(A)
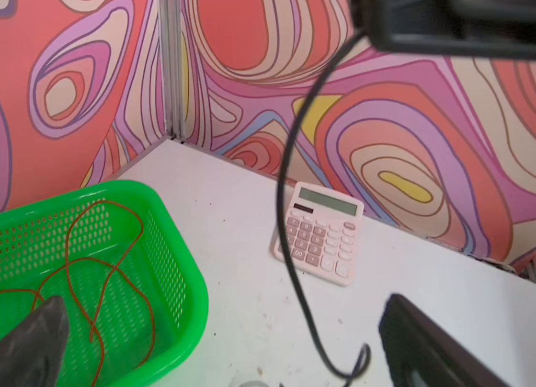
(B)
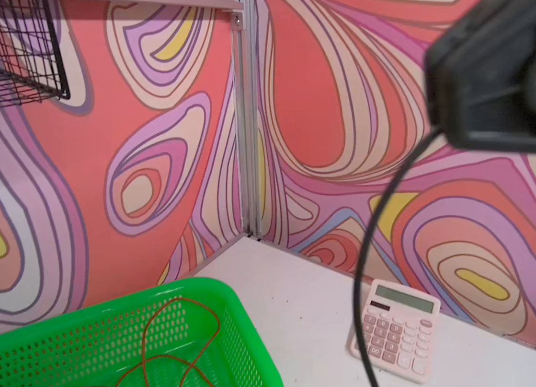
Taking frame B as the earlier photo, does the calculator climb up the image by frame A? yes
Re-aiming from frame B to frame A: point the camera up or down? down
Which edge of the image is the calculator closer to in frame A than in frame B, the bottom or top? top
